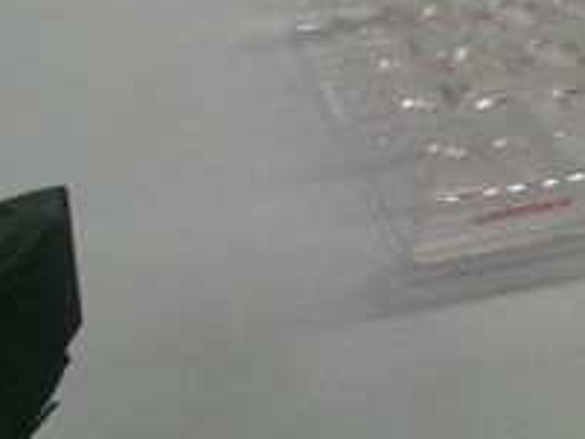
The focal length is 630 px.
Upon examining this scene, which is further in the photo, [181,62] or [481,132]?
[181,62]

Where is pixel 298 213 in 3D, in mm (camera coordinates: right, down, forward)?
(2, -2, 231)

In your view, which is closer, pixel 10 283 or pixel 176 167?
pixel 10 283

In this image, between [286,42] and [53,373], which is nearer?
[53,373]

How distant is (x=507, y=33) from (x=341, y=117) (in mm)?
91

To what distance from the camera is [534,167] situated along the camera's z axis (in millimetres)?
198

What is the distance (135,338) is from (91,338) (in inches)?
0.52

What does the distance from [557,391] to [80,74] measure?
22.9 centimetres

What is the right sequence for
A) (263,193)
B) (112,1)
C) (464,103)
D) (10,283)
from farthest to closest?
1. (112,1)
2. (263,193)
3. (464,103)
4. (10,283)

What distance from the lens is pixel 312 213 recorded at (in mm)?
232

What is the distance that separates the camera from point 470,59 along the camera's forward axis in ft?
0.595

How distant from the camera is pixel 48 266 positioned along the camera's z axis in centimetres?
8.3

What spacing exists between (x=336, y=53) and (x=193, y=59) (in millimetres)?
68

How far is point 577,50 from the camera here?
186mm

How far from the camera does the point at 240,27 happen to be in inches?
12.34

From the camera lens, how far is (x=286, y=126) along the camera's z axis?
0.265 m

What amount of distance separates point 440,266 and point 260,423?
8.4 centimetres

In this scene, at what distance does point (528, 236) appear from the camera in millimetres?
224

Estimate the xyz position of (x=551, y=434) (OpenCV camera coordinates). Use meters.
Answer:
(0.073, 0.061, 0.180)

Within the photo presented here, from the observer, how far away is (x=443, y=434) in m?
0.178

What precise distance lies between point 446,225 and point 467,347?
0.039 m

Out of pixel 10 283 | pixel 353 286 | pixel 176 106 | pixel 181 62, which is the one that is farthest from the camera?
pixel 181 62

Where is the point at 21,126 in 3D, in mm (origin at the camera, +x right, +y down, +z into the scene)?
(-110, -38, 255)
